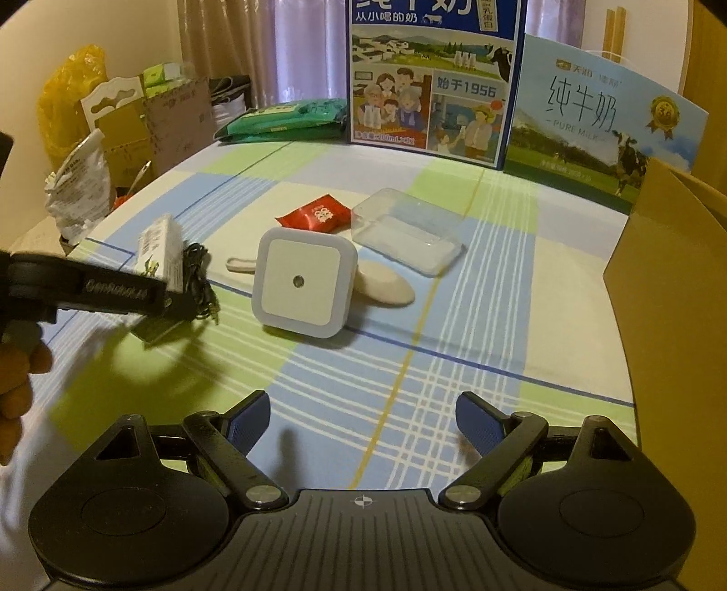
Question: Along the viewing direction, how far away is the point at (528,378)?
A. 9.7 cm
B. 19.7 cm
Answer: B. 19.7 cm

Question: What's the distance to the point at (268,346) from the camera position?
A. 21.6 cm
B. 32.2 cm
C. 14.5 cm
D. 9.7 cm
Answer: A. 21.6 cm

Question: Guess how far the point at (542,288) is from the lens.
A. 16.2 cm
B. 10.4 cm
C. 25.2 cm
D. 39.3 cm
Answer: C. 25.2 cm

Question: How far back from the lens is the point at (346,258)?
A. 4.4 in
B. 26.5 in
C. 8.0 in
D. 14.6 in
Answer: C. 8.0 in

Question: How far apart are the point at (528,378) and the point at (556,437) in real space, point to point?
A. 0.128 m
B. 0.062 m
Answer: A. 0.128 m

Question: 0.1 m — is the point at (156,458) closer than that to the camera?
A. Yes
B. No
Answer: A. Yes

